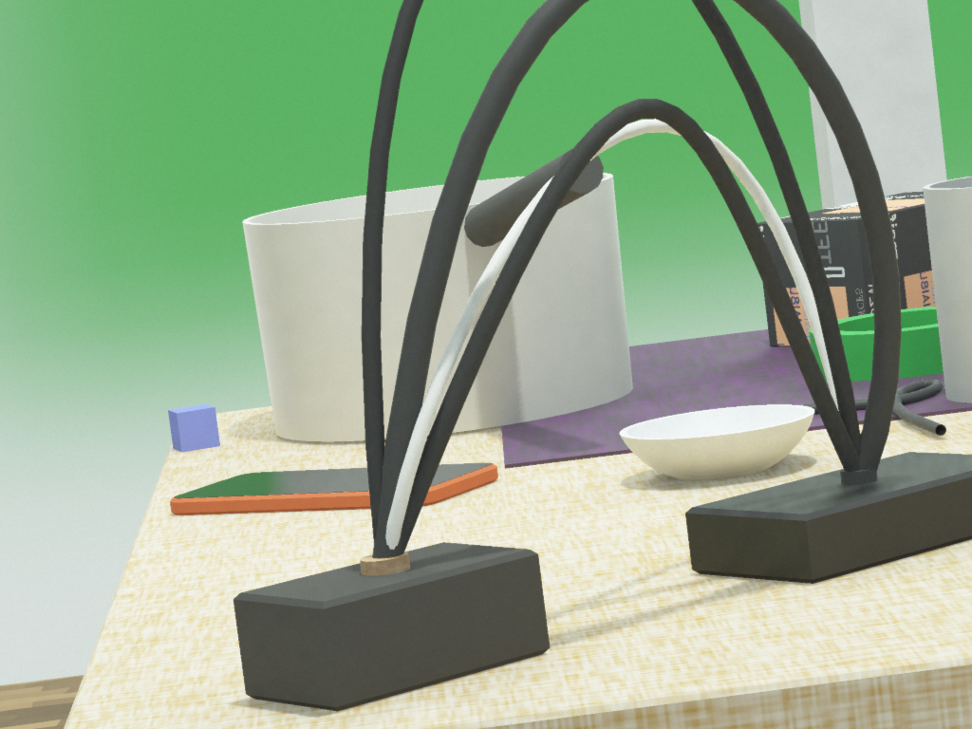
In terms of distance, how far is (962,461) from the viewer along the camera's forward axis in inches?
54.97

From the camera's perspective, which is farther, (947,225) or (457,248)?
(457,248)

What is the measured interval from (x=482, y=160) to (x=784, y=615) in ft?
0.63

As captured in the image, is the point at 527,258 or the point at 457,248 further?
the point at 457,248

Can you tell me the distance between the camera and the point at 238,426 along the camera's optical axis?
6.611ft

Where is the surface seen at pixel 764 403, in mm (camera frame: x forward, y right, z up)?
(1820, 140, -20)

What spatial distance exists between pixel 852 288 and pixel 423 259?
0.80 meters

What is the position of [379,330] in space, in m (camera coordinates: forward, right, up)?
(1.245, -0.037, 0.012)

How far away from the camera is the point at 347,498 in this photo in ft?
5.40

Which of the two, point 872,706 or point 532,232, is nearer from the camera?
point 872,706

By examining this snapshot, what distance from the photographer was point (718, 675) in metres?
1.18

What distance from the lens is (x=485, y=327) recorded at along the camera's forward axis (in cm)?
124.4

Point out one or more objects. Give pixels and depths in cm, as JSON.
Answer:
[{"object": "cube", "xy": [194, 428], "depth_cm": 193.3}, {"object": "bowl", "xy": [719, 454], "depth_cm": 157.9}]

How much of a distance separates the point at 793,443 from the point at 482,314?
1.250 feet

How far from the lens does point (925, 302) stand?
203.8cm

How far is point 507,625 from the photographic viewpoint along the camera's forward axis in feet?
4.07

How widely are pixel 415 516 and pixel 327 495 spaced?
16.38 inches

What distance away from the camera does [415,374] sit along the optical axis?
123.8 cm
